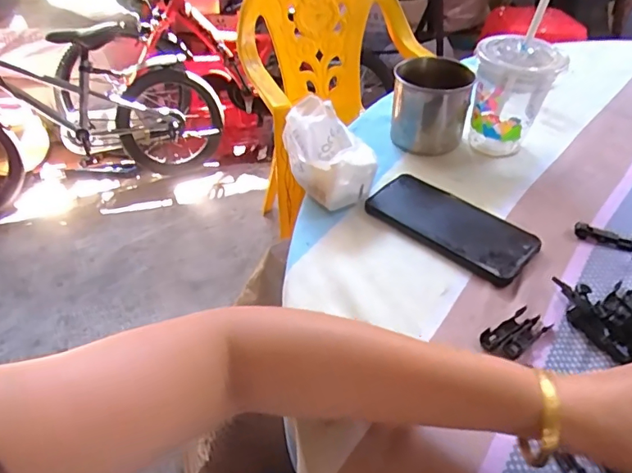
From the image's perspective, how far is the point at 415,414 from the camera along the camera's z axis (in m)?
0.314

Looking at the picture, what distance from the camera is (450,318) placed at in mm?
420

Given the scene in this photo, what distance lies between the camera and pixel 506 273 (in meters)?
0.443

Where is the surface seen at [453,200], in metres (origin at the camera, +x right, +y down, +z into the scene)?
(0.150, -0.040, 0.534)

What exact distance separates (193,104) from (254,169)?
0.331m

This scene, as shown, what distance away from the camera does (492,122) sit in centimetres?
55.8

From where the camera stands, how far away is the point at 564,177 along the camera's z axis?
56.4cm

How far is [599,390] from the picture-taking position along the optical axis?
0.281 m

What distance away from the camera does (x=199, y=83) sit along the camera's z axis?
166.7 cm

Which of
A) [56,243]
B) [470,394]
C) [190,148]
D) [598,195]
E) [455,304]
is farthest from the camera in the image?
[190,148]

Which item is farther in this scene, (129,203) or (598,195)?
(129,203)

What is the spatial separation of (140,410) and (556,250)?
393 mm

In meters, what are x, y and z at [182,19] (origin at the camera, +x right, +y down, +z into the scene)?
(-0.455, -0.742, 1.643)

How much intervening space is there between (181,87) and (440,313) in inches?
59.05

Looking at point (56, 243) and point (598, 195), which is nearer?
point (598, 195)

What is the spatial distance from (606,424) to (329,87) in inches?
52.25

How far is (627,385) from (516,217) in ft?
0.845

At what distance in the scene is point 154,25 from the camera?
164.6 centimetres

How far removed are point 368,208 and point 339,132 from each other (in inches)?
3.87

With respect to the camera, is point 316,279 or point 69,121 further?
point 69,121

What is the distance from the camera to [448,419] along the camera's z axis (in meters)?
0.308

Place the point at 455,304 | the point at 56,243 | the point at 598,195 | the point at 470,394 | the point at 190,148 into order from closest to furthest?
the point at 470,394, the point at 455,304, the point at 598,195, the point at 56,243, the point at 190,148

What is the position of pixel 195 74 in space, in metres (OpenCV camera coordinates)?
(-0.415, -0.558, 1.667)
